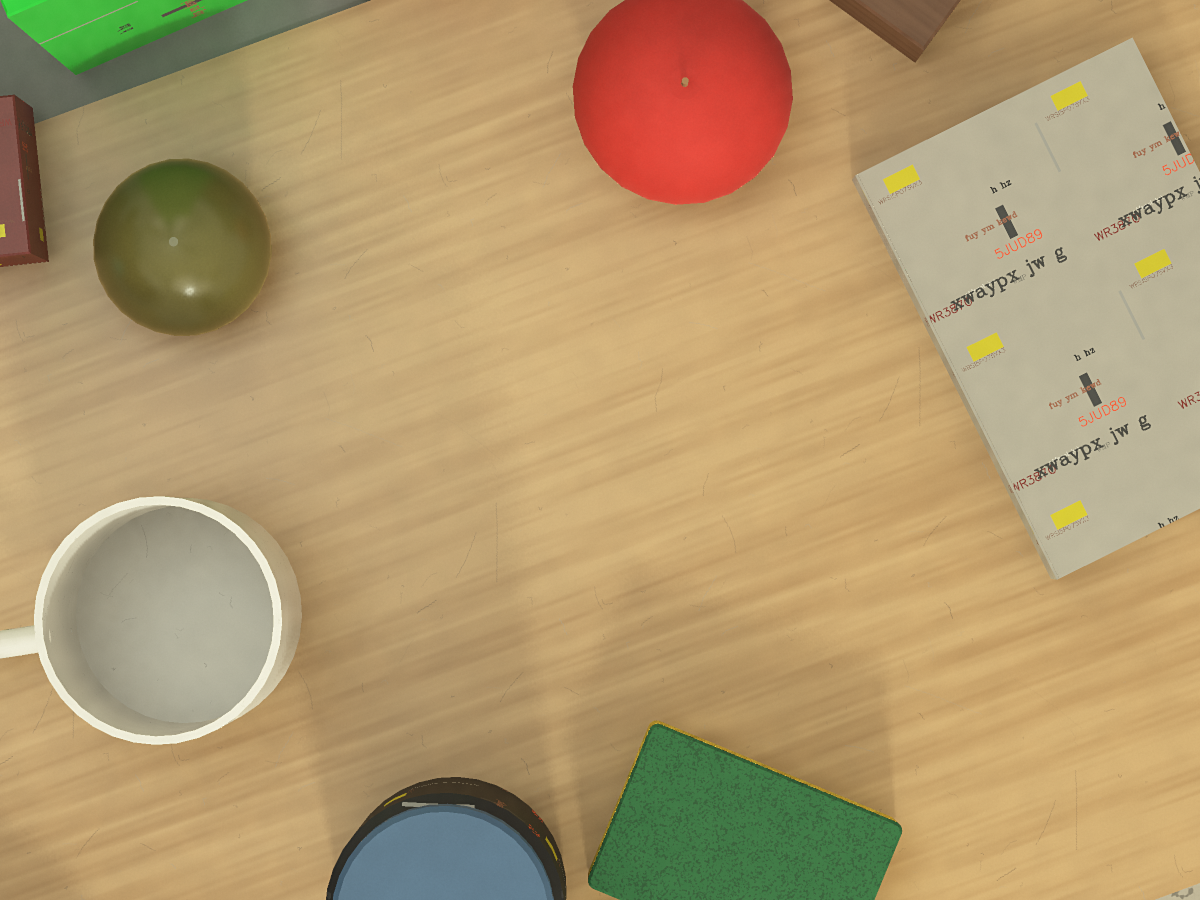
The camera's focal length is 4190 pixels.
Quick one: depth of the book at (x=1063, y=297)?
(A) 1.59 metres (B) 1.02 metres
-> A
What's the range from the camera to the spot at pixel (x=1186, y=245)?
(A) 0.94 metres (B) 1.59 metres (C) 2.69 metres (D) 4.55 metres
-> B
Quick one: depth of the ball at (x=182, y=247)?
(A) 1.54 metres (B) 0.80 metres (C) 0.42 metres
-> A
